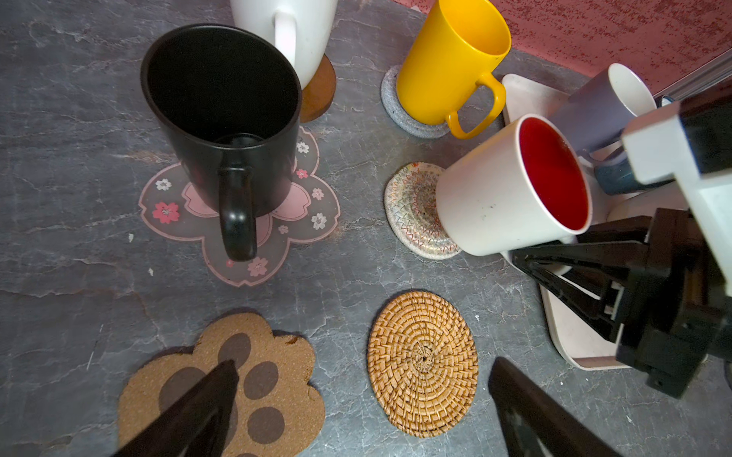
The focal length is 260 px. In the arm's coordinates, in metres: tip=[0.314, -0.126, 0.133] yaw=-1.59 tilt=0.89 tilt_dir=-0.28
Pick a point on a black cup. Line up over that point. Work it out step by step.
Black cup: at (222, 92)
Spot straight below the gripper: (314, 355)
Error right in the image ~ -0.086 m
Error up in the image ~ 0.168 m
Image right, in the arm's axes = (cos(yaw), sin(yaw)) = (cos(-1.59), sin(-1.59)) = (-0.019, -1.000)
Image up, in the arm's axes = (-sin(yaw), cos(yaw)) = (1.000, -0.019)
Move = error right * image right + error up * image up = -0.086 * (-0.019, -1.000) + 0.168 * (1.000, -0.019) = (0.170, 0.083) m
Target = tip + move = (0.314, -0.126) + (0.170, 0.083) = (0.484, -0.043) m
Distance to move = sqrt(0.170**2 + 0.083**2) = 0.189 m
Lined up before moving (within 0.02 m)? 0.189 >= 0.02, so no
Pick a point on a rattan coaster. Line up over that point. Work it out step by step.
Rattan coaster: at (423, 356)
Spot straight below the gripper: (314, 355)
Error right in the image ~ 0.095 m
Error up in the image ~ -0.002 m
Image right, in the arm's axes = (cos(yaw), sin(yaw)) = (cos(-1.59), sin(-1.59)) = (-0.019, -1.000)
Image up, in the arm's axes = (-sin(yaw), cos(yaw)) = (1.000, -0.019)
Move = error right * image right + error up * image up = 0.095 * (-0.019, -1.000) + (-0.002) * (1.000, -0.019) = (-0.004, -0.095) m
Target = tip + move = (0.314, -0.126) + (-0.004, -0.095) = (0.310, -0.221) m
Distance to move = sqrt((-0.004)**2 + (-0.095)**2) = 0.095 m
Lined up before moving (within 0.02 m)? 0.095 >= 0.02, so no
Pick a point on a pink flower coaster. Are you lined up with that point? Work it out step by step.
Pink flower coaster: at (176, 213)
Spot straight below the gripper: (314, 355)
Error right in the image ~ -0.114 m
Error up in the image ~ 0.098 m
Image right, in the arm's axes = (cos(yaw), sin(yaw)) = (cos(-1.59), sin(-1.59)) = (-0.019, -1.000)
Image up, in the arm's axes = (-sin(yaw), cos(yaw)) = (1.000, -0.019)
Move = error right * image right + error up * image up = -0.114 * (-0.019, -1.000) + 0.098 * (1.000, -0.019) = (0.100, 0.112) m
Target = tip + move = (0.314, -0.126) + (0.100, 0.112) = (0.414, -0.014) m
Distance to move = sqrt(0.100**2 + 0.112**2) = 0.150 m
Lined up (within 0.02 m)? 0.150 >= 0.02, so no
